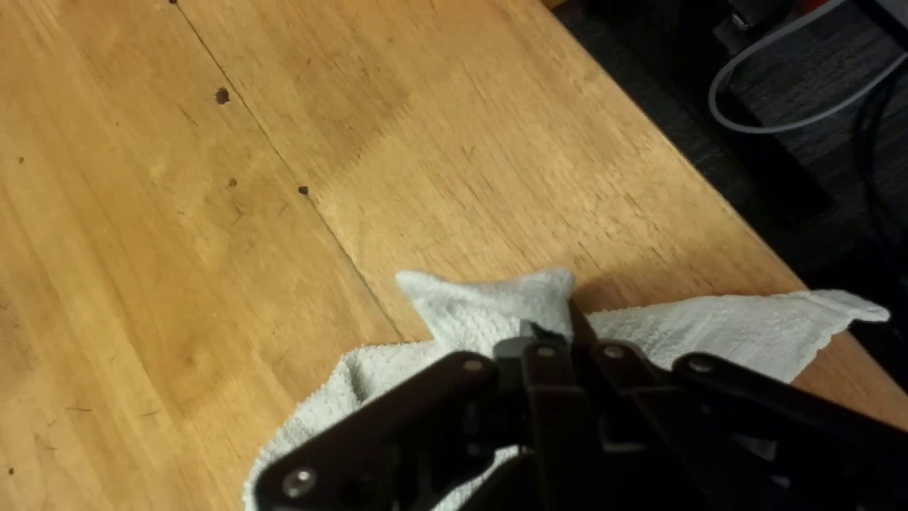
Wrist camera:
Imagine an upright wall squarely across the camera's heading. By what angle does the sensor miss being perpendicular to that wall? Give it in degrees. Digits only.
22
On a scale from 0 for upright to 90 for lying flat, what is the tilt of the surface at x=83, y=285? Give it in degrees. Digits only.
90
